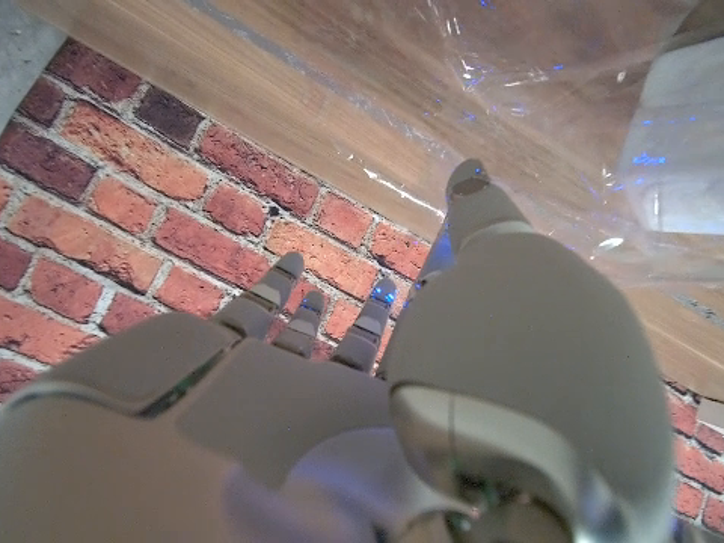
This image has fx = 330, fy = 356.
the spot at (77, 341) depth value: 48 centimetres
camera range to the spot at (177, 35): 34 centimetres
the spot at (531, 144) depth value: 24 centimetres
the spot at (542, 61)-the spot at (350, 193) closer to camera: the spot at (542, 61)
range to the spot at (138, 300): 50 centimetres
